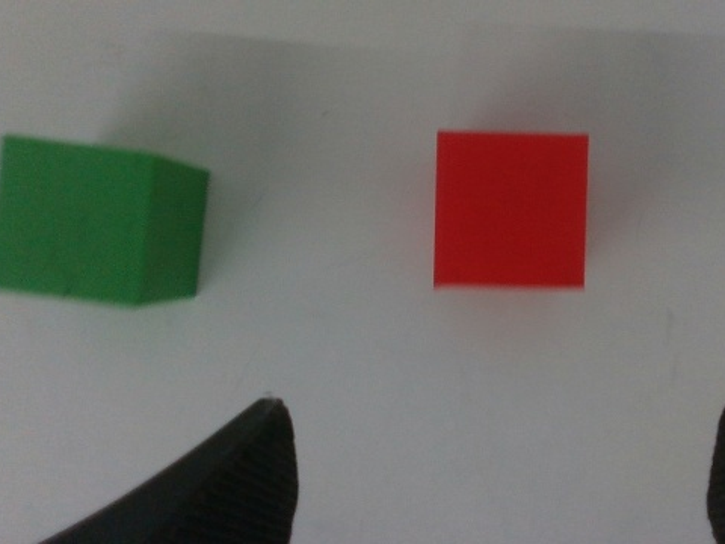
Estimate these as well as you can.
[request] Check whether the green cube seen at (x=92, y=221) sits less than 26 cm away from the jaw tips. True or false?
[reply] True
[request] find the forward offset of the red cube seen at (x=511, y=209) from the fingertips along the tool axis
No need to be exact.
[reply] About 0.11 m.
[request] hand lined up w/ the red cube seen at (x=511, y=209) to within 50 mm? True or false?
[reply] True
